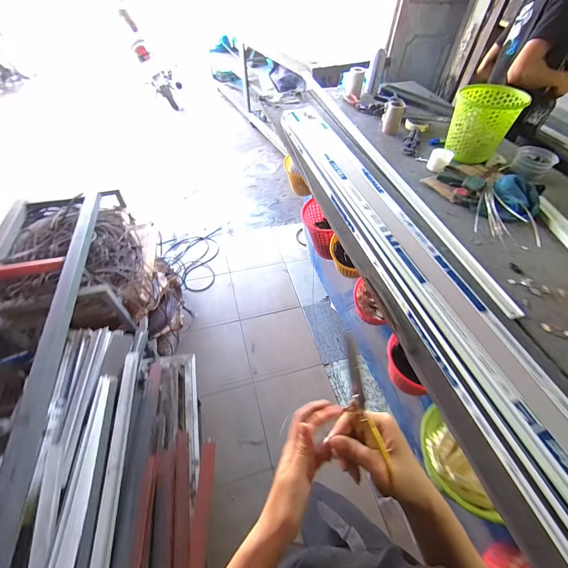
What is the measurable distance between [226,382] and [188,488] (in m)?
0.806

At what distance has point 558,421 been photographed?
46.5cm

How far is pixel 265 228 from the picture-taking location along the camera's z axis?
2702 millimetres

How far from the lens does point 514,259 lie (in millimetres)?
738

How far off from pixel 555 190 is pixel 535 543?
1.130 metres

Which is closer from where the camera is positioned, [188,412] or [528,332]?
[528,332]

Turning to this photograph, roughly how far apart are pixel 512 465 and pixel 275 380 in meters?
1.335

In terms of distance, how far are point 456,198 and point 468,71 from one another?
194.7 centimetres

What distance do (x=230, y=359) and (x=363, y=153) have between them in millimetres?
1337

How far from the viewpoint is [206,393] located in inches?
61.92

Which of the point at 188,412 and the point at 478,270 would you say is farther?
the point at 188,412

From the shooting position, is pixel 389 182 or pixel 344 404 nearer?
pixel 389 182

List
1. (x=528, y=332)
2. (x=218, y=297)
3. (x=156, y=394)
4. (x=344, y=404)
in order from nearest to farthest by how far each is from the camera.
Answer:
1. (x=528, y=332)
2. (x=156, y=394)
3. (x=344, y=404)
4. (x=218, y=297)

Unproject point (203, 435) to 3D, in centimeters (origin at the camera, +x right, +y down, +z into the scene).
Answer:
(-41.1, 77.6, 143.4)

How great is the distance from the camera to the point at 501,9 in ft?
5.526

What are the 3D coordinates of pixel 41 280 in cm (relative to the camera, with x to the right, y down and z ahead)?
(-92.3, -1.3, 106.7)

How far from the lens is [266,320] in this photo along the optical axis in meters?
1.936

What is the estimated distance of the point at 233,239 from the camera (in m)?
2.495

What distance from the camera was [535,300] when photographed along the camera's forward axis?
25.44 inches

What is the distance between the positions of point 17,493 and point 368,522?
738 millimetres

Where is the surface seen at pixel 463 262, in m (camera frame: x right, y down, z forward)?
(0.457, -0.054, 0.713)

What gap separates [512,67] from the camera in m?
1.235

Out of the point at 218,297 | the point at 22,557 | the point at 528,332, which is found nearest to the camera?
the point at 528,332
